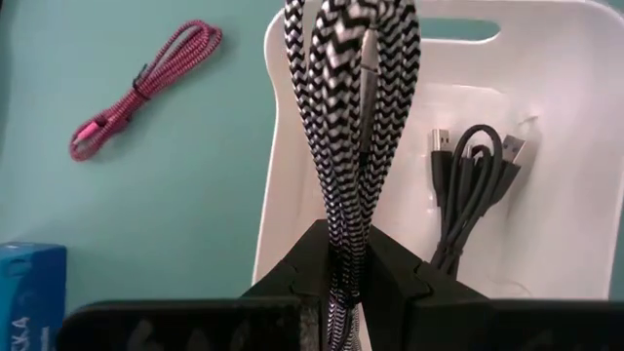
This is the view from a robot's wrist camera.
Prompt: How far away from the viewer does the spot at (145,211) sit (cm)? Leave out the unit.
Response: 24.5

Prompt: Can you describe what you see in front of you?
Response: Your black gripper is holding a bundled braided cable over a white container, which has a bundle of black USB cables inside. A pinkish-red cable lies to the left on a greenish surface. Part of a blue box shows at the lower left edge.

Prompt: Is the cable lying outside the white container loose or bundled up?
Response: It is folded up and tied into a bundle.

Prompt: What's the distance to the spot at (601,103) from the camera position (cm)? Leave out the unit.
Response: 11.9

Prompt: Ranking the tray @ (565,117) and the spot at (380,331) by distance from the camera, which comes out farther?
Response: tray @ (565,117)

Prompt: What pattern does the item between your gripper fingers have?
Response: It has a black and white zigzag braided pattern.

